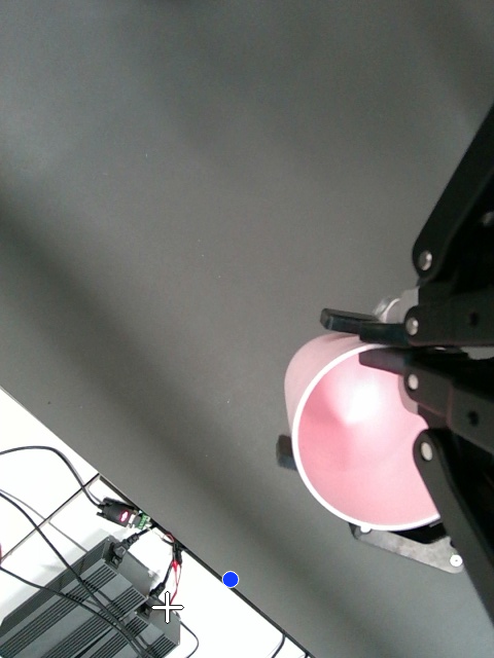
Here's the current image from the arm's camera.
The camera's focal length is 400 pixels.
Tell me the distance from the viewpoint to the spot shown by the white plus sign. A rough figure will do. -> ~745 mm
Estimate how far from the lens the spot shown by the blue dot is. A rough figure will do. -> ~751 mm
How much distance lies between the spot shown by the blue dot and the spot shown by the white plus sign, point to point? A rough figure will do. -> ~128 mm
